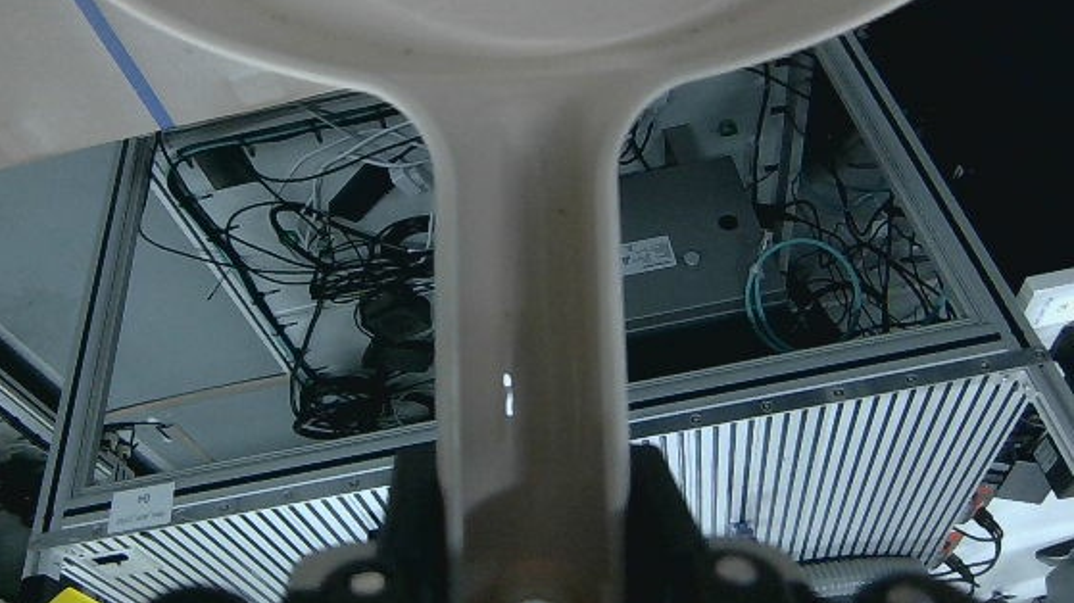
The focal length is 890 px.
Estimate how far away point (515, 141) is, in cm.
13.9
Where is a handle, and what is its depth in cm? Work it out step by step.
Location: (533, 448)
Edges: (524, 83), (524, 600)
Span in pixels = 600 - 83 = 517 px
Physical span ≈ 7.6 cm
Distance from the camera = focal length * physical span / span in pixels = 890 * 7.6 / 517 = 13.1 cm
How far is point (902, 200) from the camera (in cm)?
110.5
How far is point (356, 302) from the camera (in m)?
1.73
